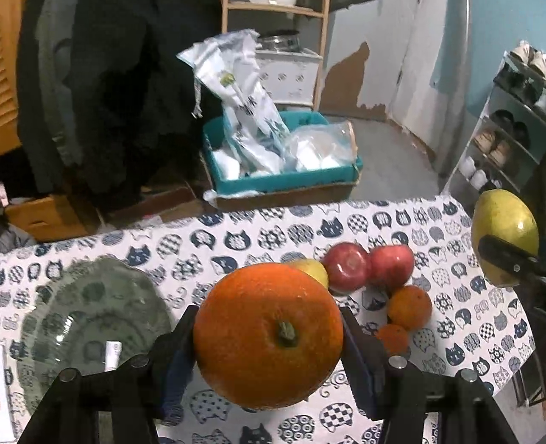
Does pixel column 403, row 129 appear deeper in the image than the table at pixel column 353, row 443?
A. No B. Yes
B
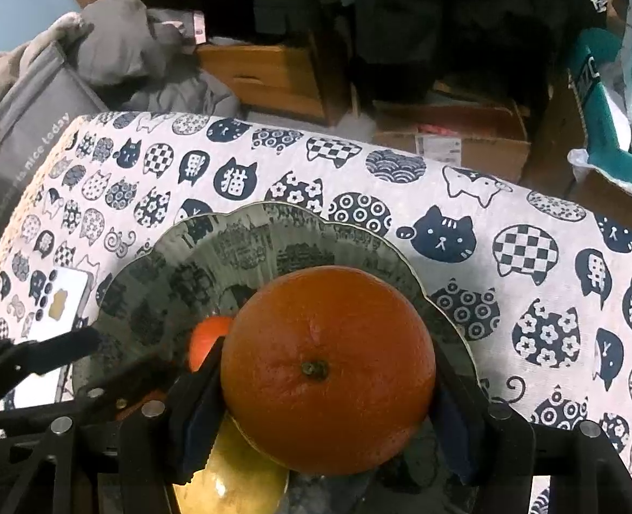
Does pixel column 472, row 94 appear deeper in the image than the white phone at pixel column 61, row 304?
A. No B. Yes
B
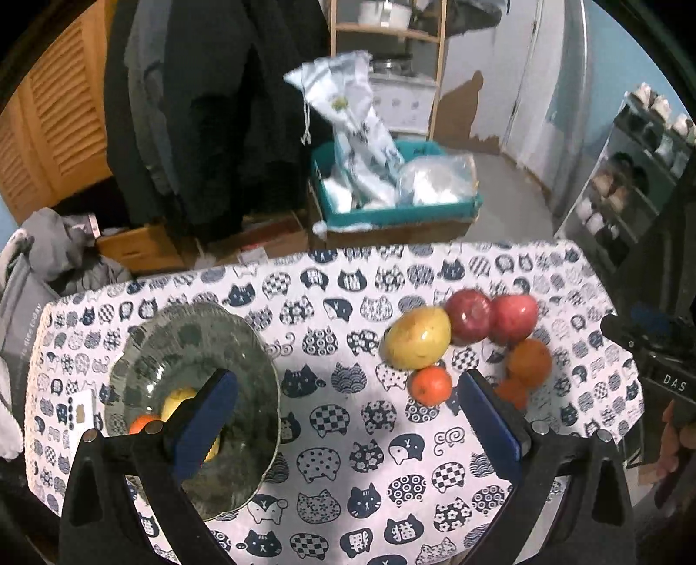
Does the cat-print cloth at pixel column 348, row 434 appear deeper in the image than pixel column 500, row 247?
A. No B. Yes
A
